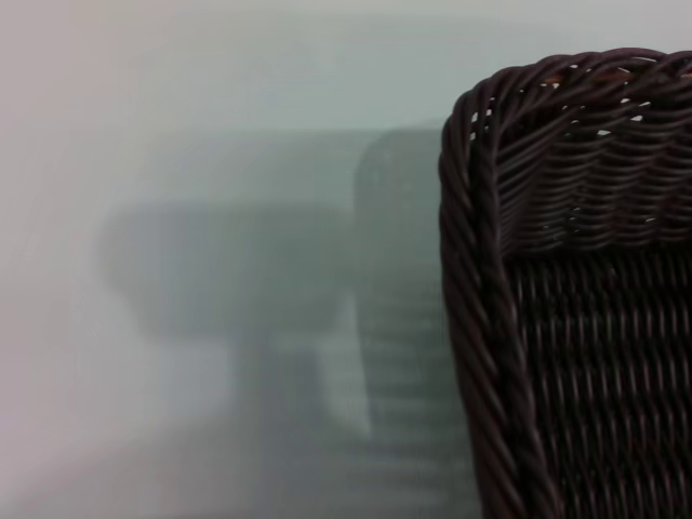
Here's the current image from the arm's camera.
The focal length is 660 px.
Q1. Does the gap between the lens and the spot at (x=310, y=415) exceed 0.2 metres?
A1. Yes

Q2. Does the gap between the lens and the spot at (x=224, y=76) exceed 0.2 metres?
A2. Yes

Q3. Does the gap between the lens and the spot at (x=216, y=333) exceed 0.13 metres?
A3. Yes

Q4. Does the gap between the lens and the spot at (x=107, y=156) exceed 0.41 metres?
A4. No

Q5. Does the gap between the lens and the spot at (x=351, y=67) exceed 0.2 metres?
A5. Yes

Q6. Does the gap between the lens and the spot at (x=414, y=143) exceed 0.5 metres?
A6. No

